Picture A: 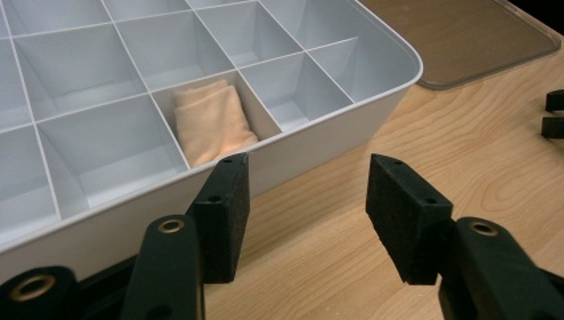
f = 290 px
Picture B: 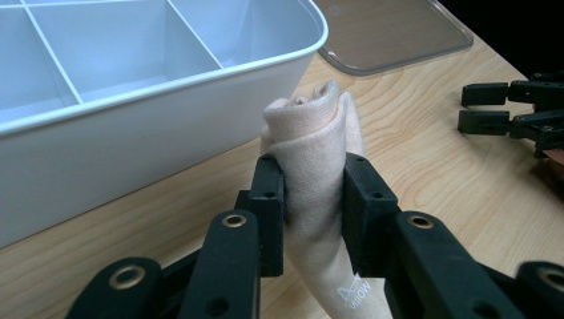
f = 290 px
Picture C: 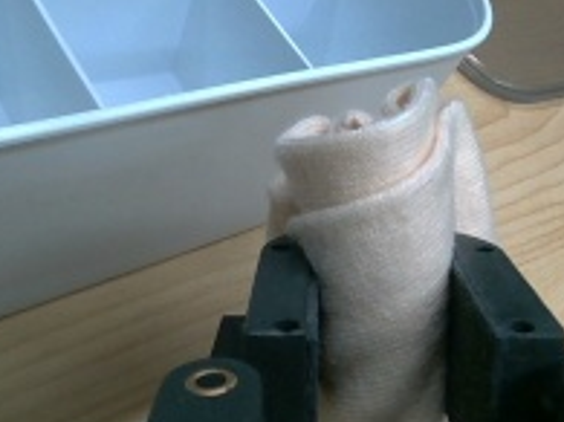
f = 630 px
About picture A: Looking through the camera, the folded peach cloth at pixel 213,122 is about 7 in away.
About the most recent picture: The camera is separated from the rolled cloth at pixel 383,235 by 3 in.
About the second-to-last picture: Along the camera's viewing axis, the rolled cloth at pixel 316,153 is 3 in out.
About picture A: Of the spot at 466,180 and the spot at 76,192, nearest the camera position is the spot at 76,192.
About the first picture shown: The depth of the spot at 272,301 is 7 in.
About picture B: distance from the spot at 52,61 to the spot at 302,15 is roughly 5 in
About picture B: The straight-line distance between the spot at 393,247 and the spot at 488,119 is 10 in.
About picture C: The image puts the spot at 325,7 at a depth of 10 in.
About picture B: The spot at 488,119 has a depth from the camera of 10 in.
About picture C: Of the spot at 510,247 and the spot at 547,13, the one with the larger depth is the spot at 547,13.
